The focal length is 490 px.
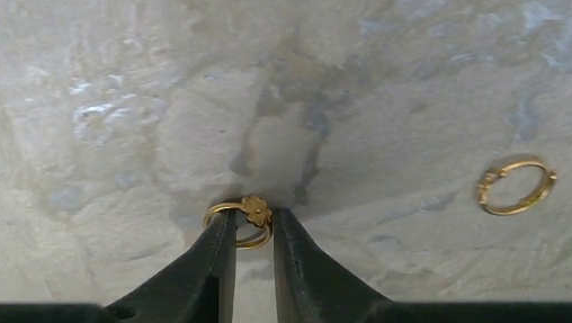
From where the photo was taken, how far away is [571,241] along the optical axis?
6.56 inches

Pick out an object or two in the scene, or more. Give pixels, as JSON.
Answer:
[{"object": "gold flower ring", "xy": [256, 209]}]

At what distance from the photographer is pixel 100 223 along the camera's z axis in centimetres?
14.8

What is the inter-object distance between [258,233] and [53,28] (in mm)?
82

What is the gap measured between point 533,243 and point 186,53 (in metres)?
0.128

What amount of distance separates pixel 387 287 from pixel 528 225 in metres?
0.051

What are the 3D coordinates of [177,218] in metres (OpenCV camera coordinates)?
(-0.034, 0.018, 0.149)

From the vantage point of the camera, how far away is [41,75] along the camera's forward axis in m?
0.117

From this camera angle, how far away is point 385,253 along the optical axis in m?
0.165

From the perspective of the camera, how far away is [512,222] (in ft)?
0.522

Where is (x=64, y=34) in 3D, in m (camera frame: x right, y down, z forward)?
(-0.052, -0.030, 0.111)

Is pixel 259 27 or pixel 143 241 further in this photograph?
pixel 143 241

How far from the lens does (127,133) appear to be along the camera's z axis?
0.129 m

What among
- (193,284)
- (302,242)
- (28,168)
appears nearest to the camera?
(193,284)

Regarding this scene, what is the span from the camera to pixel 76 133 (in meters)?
0.128

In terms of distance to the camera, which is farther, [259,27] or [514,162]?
[514,162]

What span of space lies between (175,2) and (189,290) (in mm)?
64

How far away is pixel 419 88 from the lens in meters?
0.127
